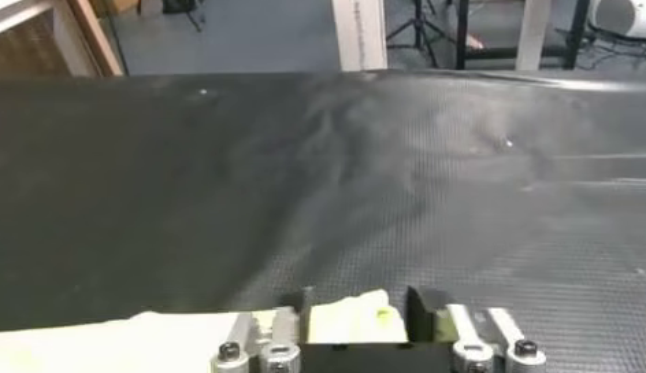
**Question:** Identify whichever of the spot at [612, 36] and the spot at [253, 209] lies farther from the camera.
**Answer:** the spot at [612, 36]

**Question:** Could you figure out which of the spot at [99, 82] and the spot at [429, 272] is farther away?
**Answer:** the spot at [99, 82]

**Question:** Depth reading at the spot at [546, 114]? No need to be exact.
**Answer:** 33 cm

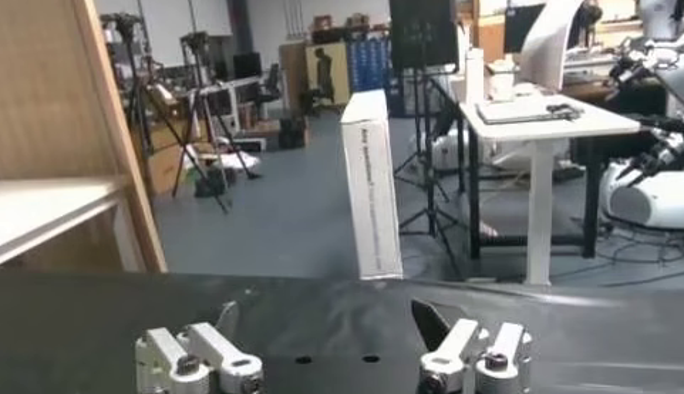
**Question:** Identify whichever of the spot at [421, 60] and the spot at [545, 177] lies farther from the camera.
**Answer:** the spot at [421, 60]

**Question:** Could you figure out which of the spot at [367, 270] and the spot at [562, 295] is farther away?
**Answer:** the spot at [367, 270]

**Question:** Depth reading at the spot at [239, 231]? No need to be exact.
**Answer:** 295 cm

